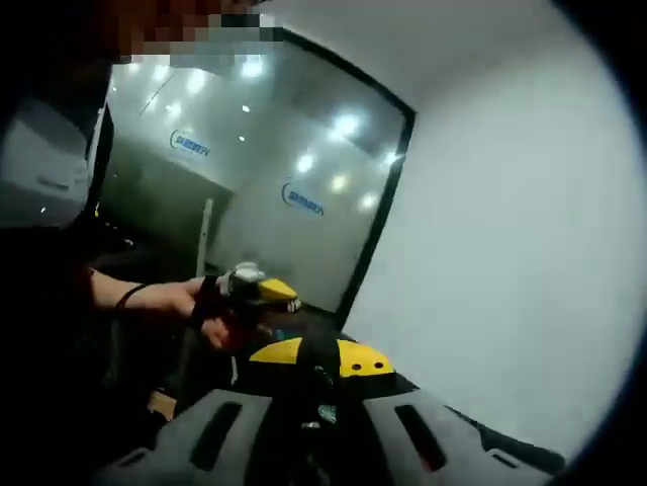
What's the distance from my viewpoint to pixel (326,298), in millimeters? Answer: 1102 millimeters
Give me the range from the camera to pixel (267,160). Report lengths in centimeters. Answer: 95.6 centimeters
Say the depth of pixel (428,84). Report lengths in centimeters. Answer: 100.5 centimeters
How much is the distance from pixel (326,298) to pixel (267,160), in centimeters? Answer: 75.9 centimeters
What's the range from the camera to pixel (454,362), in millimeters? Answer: 494 millimeters
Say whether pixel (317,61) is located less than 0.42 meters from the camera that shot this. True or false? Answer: false
